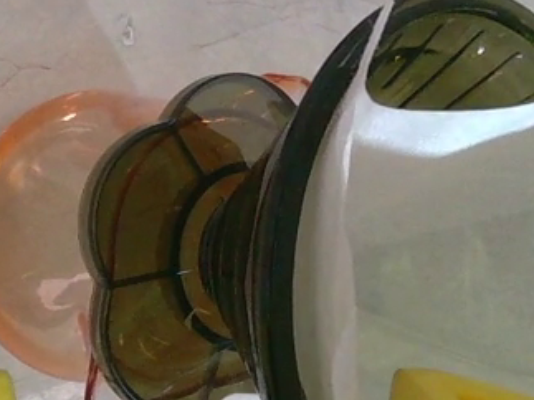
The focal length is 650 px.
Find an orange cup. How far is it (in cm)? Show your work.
Position in the image: (17, 257)
Endpoints: (7, 349), (82, 91)
Size in pixels = √((82 - 7)² + (349 - 91)²) = 269 px
Real size ≈ 9.7 cm
Distance from the camera = focal length × real size / size in pixels = 650 × 9.7 / 269 = 23.4 cm
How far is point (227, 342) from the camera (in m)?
0.16
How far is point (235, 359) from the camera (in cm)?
16.6
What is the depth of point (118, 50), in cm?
25.9
